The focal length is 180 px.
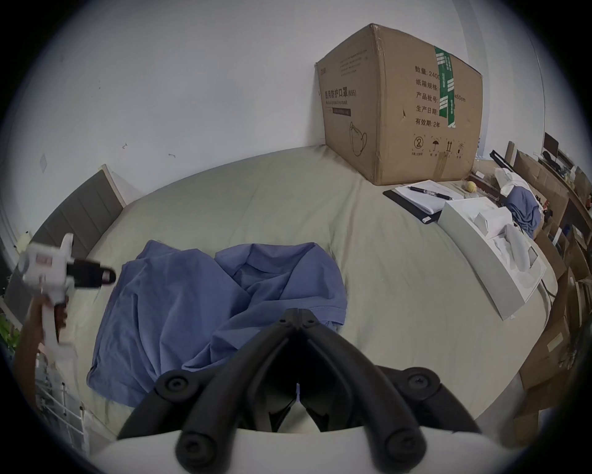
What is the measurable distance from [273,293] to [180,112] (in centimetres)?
107.9

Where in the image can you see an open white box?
[490,247]

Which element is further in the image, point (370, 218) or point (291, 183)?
point (291, 183)

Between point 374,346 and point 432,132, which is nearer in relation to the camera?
point 374,346

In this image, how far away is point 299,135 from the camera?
2.938 ft

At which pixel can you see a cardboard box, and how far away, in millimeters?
(400, 103), 326 millimeters

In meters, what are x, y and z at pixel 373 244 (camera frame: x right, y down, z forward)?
(0.149, 0.014, 0.317)

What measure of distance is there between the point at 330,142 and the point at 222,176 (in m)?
0.583

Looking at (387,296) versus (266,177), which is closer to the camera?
(387,296)

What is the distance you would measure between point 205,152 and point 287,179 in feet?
2.141

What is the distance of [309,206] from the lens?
440 mm

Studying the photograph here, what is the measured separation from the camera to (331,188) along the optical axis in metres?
0.501

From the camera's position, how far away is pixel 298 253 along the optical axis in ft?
0.997

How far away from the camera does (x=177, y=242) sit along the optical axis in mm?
410

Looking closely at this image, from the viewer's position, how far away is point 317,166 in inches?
25.39

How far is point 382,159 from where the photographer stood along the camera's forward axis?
44.2cm

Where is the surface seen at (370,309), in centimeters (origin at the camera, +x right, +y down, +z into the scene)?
(10.8, 10.5, 22.6)

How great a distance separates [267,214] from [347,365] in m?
0.409

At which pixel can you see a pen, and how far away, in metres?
(431, 192), 0.396 metres

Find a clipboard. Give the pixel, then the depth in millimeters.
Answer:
(405,205), 392 millimeters

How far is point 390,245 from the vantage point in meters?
0.309
